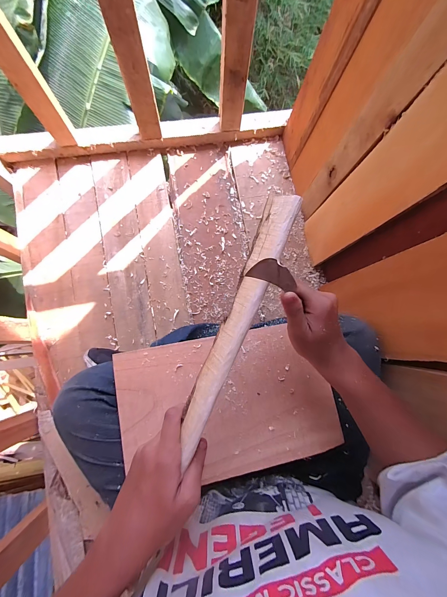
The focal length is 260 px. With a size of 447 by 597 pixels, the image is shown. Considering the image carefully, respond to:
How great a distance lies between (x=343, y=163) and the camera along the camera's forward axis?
0.478m

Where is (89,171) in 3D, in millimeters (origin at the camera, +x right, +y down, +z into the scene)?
(-347, -330, 663)

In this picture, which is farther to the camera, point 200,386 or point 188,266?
point 188,266

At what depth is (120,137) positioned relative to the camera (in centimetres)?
71.3

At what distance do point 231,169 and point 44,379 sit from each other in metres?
0.693

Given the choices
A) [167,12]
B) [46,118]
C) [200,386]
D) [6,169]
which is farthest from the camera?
[167,12]

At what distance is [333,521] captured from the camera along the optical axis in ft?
0.906

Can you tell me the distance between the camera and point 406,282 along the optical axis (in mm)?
384

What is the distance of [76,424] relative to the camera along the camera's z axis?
377 millimetres

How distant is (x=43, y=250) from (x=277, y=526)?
28.38 inches

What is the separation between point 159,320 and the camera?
624mm

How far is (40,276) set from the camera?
0.621 meters

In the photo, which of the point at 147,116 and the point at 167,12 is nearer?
the point at 147,116

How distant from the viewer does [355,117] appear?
0.424 meters

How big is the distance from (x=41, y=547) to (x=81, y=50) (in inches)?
68.33

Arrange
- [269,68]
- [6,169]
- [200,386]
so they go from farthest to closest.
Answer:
[269,68], [6,169], [200,386]

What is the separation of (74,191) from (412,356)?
2.666ft

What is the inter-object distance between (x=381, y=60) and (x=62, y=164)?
70.4cm

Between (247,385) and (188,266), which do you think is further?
(188,266)

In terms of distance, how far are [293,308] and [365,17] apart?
43.5cm

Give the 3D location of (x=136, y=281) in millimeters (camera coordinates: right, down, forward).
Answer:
(-217, -41, 636)

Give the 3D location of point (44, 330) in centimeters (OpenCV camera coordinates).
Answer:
(-42.1, 7.6, 60.1)

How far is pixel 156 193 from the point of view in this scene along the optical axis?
669mm
